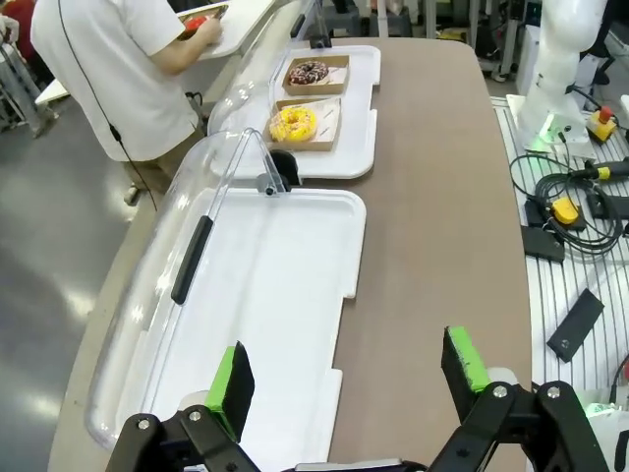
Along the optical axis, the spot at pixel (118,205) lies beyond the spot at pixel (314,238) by 1492 mm.
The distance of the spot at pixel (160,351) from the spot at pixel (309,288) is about 249 mm.
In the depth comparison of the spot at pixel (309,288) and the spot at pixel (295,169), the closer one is the spot at pixel (309,288).
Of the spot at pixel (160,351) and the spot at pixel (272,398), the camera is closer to the spot at pixel (160,351).
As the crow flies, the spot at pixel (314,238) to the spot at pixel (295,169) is 127 mm.
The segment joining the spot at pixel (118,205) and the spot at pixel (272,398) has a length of 2049 mm.
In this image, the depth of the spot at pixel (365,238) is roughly 543 mm.
